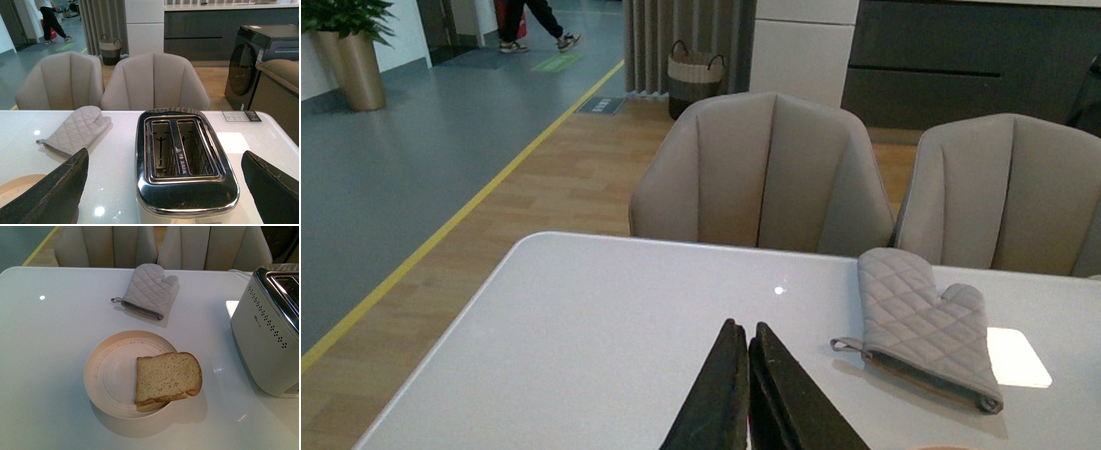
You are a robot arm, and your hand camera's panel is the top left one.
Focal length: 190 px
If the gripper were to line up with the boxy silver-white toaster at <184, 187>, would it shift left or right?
Compared with the jaws, the boxy silver-white toaster at <184, 187> is off to the right.
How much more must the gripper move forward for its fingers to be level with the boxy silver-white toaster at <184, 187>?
The gripper's remaining advance to be level with the boxy silver-white toaster at <184, 187> is 0.100 meters.
